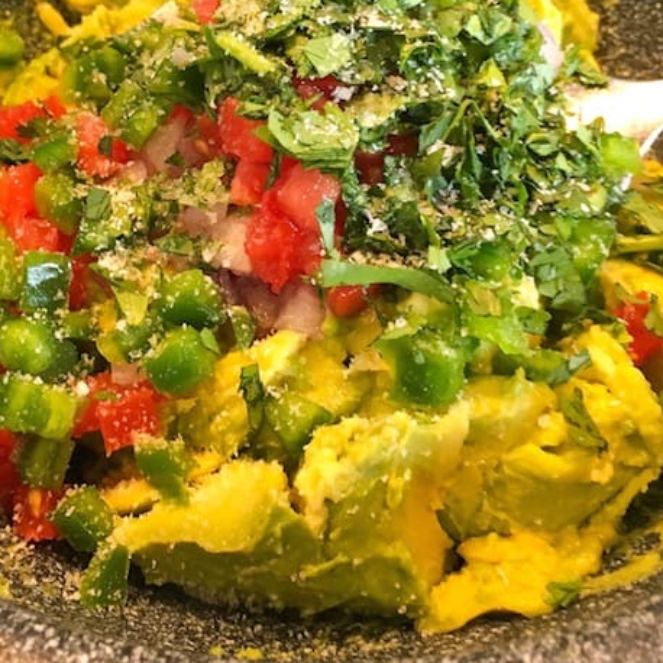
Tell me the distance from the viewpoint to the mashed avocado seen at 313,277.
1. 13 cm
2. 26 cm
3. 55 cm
2
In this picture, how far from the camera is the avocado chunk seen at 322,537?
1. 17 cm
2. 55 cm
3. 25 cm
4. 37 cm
3
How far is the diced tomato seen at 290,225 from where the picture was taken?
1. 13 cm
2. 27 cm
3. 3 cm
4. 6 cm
2
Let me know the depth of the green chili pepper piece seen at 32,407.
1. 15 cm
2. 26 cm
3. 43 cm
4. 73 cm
2
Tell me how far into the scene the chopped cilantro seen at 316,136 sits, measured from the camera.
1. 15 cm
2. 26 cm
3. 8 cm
2
